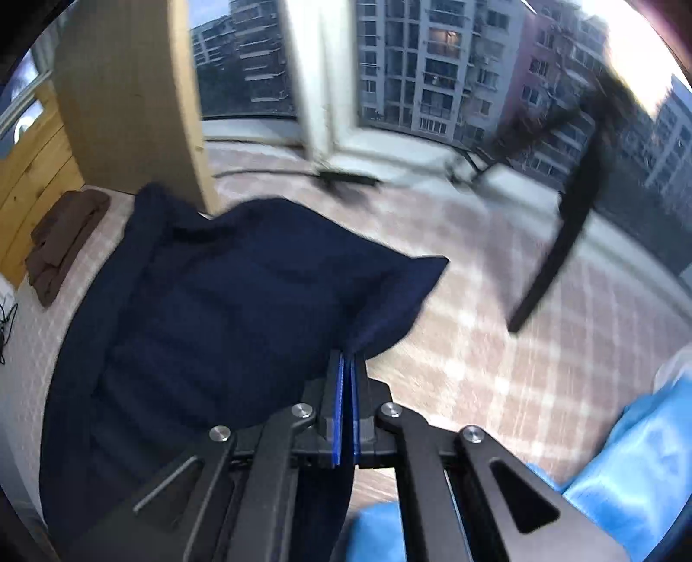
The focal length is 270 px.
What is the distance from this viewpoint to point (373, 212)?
21.0 cm

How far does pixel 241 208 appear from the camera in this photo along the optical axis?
0.707 feet

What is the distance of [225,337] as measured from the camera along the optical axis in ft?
0.549

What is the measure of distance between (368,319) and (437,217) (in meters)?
0.117

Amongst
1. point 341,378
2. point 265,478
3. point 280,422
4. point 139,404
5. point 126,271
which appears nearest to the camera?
point 265,478

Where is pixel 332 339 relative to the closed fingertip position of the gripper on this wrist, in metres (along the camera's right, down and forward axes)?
(-0.010, -0.004, 0.034)

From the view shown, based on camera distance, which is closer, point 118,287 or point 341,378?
point 341,378

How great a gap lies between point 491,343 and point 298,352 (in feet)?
0.406

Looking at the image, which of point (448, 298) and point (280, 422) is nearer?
point (280, 422)

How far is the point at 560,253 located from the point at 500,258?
0.066 m

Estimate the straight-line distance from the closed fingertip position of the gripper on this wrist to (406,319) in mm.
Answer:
40

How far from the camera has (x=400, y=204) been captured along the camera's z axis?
212mm

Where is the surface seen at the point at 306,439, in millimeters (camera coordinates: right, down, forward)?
(-11, 42, 65)

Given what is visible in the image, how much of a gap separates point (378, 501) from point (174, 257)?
0.791 ft

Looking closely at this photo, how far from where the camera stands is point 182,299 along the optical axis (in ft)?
0.589

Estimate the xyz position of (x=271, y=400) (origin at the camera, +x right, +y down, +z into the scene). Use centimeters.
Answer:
(-4.7, 7.0, 14.9)

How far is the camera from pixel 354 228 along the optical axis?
204mm

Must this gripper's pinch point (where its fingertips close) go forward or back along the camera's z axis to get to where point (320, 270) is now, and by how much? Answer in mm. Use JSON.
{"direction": "forward", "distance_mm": 56}

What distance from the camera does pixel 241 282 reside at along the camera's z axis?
184mm

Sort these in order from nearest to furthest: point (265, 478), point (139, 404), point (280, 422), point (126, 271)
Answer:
1. point (265, 478)
2. point (280, 422)
3. point (139, 404)
4. point (126, 271)

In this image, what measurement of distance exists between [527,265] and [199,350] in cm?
25.6

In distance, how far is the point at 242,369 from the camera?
0.158m

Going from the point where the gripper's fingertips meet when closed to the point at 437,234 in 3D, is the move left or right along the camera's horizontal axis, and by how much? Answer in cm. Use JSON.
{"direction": "right", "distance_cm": 6.8}

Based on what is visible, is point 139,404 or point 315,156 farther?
point 315,156

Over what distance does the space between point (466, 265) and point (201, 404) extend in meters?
0.210

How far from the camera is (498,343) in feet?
0.495

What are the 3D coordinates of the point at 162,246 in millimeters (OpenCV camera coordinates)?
(-177, -39, 209)
